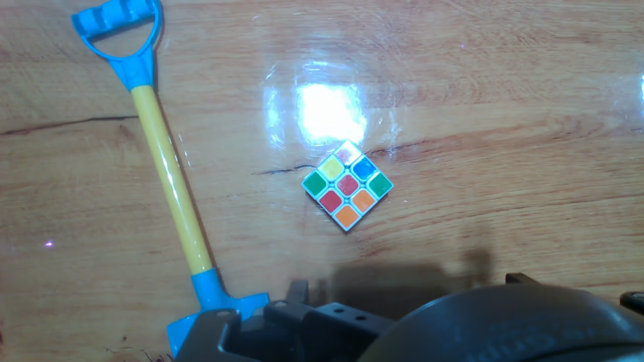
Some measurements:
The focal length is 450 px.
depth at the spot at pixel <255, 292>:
43.1 cm.
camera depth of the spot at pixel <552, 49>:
42.4 cm.
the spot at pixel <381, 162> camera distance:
42.8 cm.
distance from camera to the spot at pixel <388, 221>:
42.9 cm.
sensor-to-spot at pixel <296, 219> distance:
42.9 cm.
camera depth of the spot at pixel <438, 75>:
42.6 cm.
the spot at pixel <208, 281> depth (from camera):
40.2 cm.
